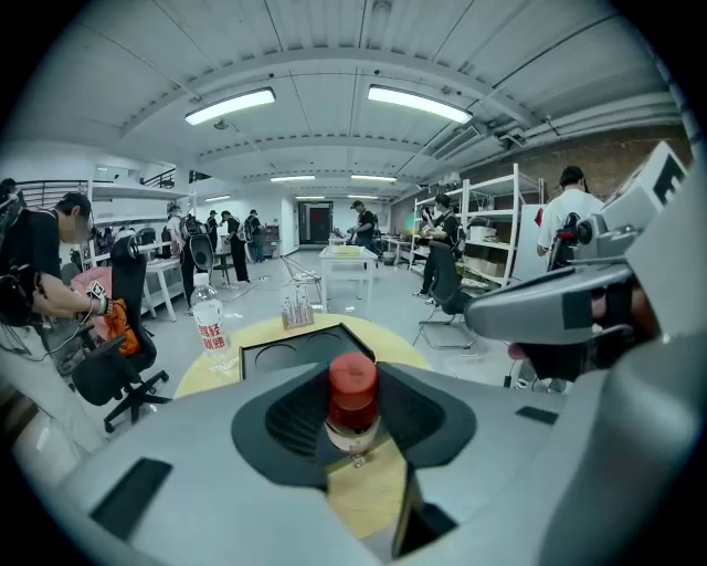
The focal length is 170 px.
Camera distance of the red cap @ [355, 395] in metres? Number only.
0.09
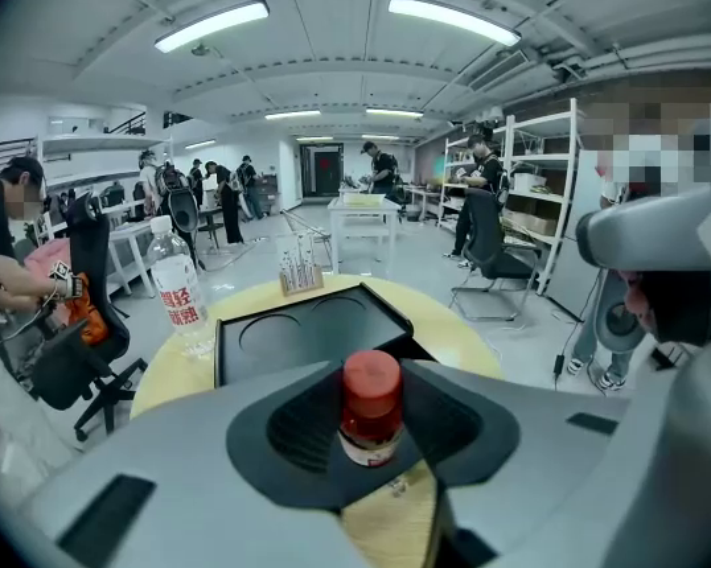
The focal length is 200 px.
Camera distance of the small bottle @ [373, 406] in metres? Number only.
0.09
